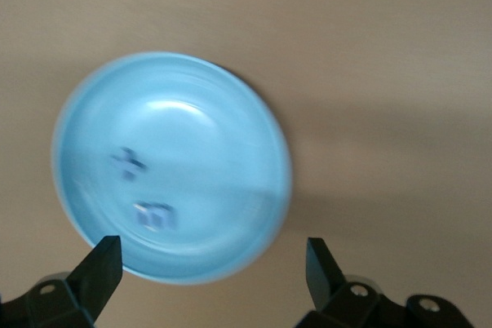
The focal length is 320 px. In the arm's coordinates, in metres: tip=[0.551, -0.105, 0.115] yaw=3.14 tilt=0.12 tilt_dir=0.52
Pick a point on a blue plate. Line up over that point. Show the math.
Blue plate: at (171, 161)
Spot straight below the gripper: (236, 186)
Error right in the picture ≈ -0.057 m
Error up in the picture ≈ 0.023 m
Picture right, in the arm's axes = (cos(yaw), sin(yaw)) = (cos(3.14), sin(3.14)) = (-1.000, 0.002)
Picture up, in the arm's axes = (-sin(yaw), cos(yaw)) = (-0.002, -1.000)
Move = error right × picture right + error up × picture up = -0.057 × (-1.000, 0.002) + 0.023 × (-0.002, -1.000) = (0.057, -0.023) m
Target = tip + move = (0.551, -0.105) + (0.057, -0.023) = (0.608, -0.128) m
Length of the move = √(0.057² + (-0.023)²) = 0.061 m
Already lined up (within 0.02 m)? 0.061 ≥ 0.02, so no
